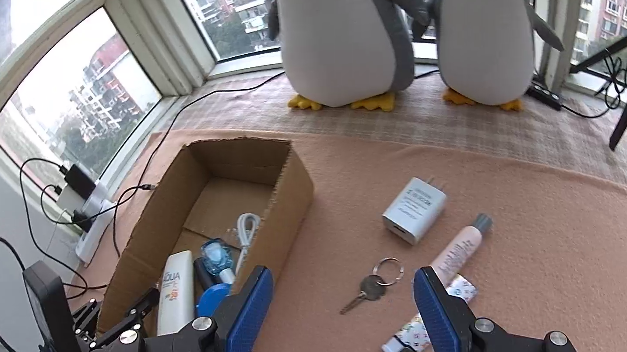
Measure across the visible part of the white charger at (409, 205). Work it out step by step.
Physical size ≈ 3.7 cm
Edges: (397, 196), (432, 223)
Apparent size = √((432 - 397)² + (223 - 196)²) = 44 px
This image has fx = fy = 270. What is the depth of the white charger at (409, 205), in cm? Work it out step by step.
Depth = focal length × physical size / apparent size = 270 × 3.7 / 44 = 22.7 cm
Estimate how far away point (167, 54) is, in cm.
44.2
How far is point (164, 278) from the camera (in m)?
0.223
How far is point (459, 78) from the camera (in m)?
0.272
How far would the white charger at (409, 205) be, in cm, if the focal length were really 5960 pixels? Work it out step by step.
Depth = focal length × physical size / apparent size = 5960 × 3.7 / 44 = 501.2 cm
